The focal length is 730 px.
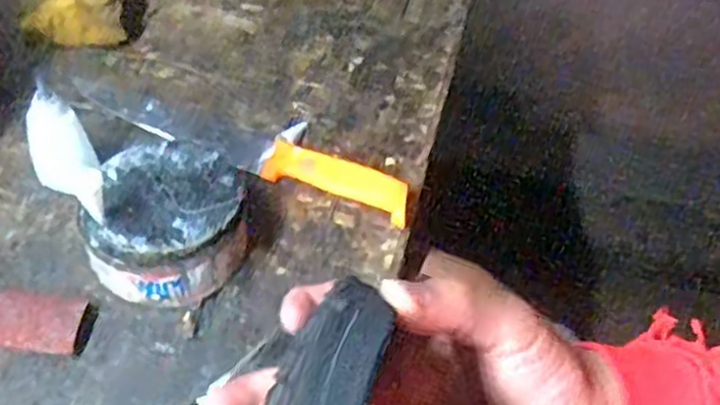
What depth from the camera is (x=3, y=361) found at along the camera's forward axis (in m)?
0.45

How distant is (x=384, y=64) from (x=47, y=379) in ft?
1.22

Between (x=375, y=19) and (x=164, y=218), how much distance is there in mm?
322

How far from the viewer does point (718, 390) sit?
0.31m

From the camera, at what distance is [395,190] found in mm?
532

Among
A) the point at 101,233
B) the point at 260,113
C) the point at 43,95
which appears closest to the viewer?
the point at 101,233

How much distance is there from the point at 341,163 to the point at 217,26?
0.21 m

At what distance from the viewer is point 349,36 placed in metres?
0.67

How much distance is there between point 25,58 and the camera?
0.60 m

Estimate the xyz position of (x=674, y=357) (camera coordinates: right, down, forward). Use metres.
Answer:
(0.136, 0.067, 0.317)

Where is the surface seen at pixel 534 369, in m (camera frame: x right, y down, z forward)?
(0.066, 0.063, 0.277)

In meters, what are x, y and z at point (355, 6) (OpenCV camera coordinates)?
(-0.004, -0.183, 0.681)

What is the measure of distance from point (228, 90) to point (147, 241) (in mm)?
209

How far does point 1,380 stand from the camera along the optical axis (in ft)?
1.45

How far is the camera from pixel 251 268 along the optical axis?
49.3cm

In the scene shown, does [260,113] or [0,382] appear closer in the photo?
[0,382]

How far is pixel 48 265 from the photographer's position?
1.624 feet

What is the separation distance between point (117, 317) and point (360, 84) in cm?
28.7

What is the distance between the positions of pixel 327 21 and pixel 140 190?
0.937 ft

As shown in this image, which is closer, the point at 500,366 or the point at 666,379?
the point at 500,366

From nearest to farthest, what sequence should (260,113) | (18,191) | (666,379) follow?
(666,379) → (18,191) → (260,113)

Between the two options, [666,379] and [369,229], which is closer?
[666,379]

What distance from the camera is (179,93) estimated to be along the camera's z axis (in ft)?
1.98
